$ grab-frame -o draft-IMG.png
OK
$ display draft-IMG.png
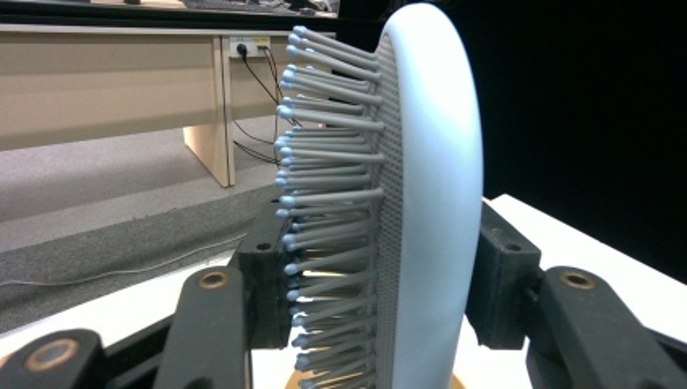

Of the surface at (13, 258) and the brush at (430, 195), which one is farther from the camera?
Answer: surface at (13, 258)
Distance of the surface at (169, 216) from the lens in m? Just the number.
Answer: 1.451
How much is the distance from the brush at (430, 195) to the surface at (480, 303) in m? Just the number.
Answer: 0.035
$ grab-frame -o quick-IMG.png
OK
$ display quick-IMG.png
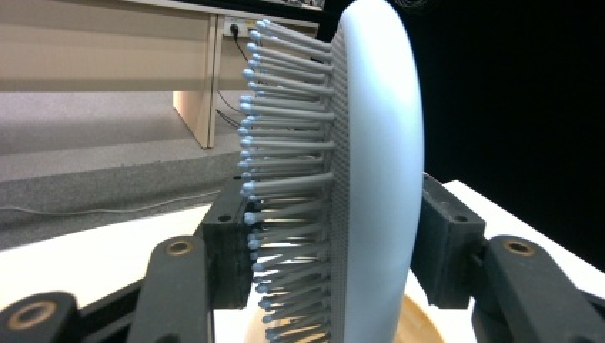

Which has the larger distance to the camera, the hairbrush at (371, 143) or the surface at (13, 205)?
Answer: surface at (13, 205)
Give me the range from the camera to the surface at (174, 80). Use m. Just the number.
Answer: 1.421
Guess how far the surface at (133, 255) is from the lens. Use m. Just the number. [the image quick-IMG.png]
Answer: 0.286
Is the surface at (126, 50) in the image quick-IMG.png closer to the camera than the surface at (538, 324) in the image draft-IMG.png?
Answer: no
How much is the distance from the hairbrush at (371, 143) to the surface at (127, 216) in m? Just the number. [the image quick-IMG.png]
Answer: 1.327
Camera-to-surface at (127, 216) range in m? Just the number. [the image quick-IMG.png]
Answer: 1.188
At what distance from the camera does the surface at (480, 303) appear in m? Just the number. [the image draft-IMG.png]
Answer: 0.084
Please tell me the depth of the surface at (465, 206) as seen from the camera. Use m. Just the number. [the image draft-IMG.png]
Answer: 0.067
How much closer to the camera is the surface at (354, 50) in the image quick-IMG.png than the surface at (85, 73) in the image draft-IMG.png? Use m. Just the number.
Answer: 1.088
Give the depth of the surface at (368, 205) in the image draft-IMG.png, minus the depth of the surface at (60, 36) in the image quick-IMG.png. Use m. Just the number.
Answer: -1.022
